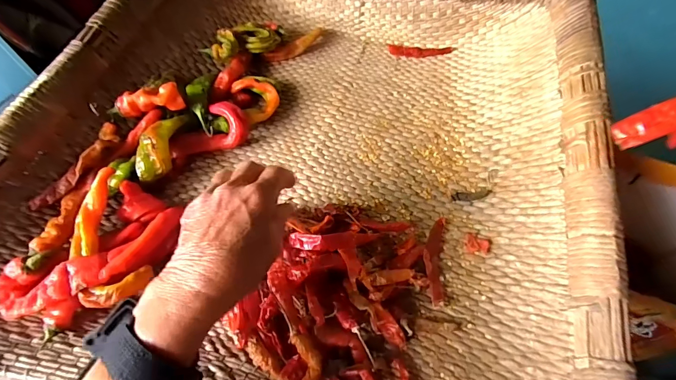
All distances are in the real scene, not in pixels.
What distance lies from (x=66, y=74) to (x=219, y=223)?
305 millimetres

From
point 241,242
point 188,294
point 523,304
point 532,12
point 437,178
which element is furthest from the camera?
point 532,12

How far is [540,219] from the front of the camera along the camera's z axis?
0.37 metres

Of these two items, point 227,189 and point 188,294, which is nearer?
point 188,294

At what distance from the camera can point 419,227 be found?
0.41 m

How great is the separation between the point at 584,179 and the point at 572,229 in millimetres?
50

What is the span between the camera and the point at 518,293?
34.9 centimetres

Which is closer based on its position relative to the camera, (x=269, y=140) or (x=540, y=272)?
(x=540, y=272)

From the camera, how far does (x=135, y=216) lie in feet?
1.25

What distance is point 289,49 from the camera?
55.9 centimetres

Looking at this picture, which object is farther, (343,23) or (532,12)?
(343,23)

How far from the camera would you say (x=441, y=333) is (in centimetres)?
34.5

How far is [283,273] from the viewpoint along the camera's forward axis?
1.111 ft

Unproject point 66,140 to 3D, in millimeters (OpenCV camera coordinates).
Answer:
(-309, -56, 415)

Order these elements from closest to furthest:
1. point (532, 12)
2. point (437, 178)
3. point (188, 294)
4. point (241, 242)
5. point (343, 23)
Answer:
point (188, 294), point (241, 242), point (437, 178), point (532, 12), point (343, 23)

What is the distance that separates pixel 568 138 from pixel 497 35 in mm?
245

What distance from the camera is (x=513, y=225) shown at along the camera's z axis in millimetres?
384

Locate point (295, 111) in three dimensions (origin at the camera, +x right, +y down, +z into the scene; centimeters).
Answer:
(-5.9, -10.8, 50.0)

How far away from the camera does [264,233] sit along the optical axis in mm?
266

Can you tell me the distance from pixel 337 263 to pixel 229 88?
0.29 meters

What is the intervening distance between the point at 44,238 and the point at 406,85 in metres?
0.47

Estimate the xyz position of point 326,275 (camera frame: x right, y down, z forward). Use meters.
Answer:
(-0.012, 0.086, 0.366)

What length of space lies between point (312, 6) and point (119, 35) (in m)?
0.28
